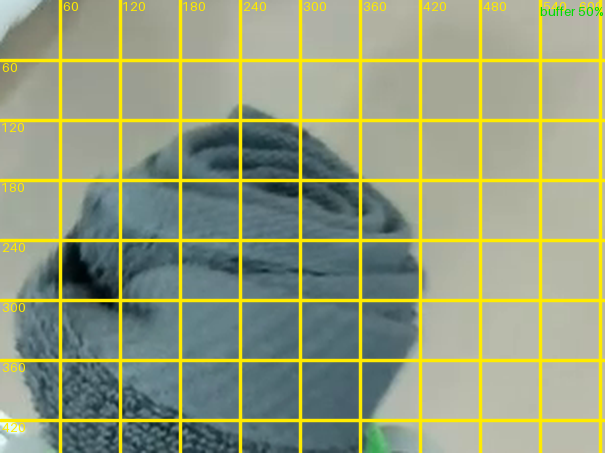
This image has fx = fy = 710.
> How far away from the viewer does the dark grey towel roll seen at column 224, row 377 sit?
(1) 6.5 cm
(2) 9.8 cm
(2) 9.8 cm
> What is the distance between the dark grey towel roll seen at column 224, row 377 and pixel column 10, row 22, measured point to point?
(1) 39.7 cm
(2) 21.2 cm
(2) 21.2 cm
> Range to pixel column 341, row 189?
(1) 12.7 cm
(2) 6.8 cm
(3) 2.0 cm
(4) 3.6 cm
(1) 12.7 cm
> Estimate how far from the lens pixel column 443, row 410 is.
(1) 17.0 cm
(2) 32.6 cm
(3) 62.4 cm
(2) 32.6 cm
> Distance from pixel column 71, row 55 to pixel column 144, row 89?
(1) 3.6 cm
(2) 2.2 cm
(1) 3.6 cm
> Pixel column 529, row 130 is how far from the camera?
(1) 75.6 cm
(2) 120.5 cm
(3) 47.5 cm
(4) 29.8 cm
(4) 29.8 cm
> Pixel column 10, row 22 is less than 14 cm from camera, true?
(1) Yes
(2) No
(2) No
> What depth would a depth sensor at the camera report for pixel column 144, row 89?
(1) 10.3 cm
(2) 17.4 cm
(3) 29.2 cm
(3) 29.2 cm
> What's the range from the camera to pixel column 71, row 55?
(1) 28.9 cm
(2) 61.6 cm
(1) 28.9 cm
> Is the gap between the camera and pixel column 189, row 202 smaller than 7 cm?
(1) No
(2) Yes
(1) No
